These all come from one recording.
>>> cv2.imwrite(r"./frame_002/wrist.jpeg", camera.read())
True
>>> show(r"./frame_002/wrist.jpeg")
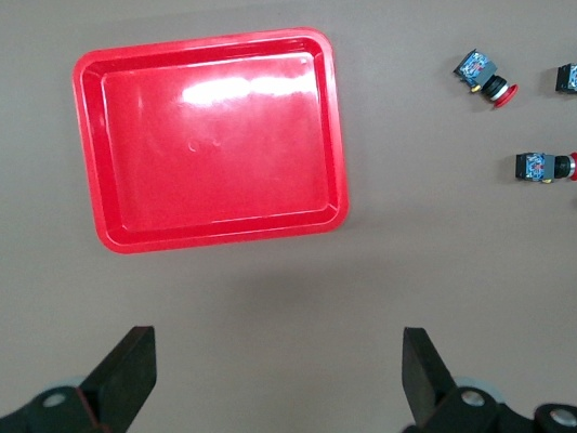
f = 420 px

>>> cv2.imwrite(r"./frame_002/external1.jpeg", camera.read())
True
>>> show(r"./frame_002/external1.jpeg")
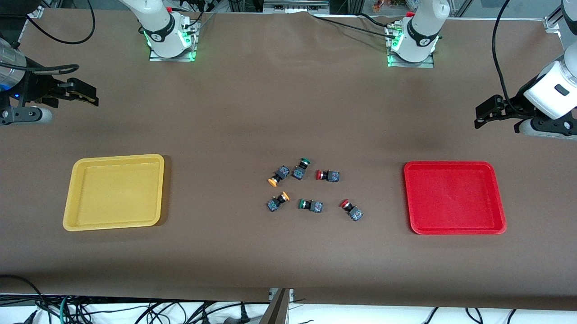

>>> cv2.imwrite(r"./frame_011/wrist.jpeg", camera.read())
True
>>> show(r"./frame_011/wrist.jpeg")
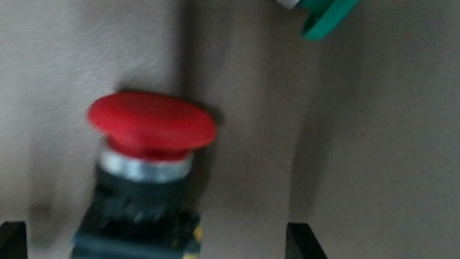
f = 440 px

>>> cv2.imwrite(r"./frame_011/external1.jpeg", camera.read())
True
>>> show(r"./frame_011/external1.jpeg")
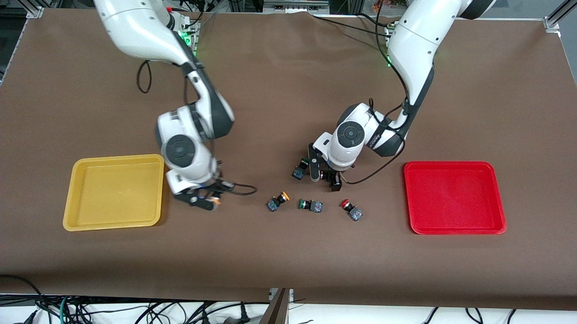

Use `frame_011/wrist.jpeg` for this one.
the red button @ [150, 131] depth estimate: 120 mm
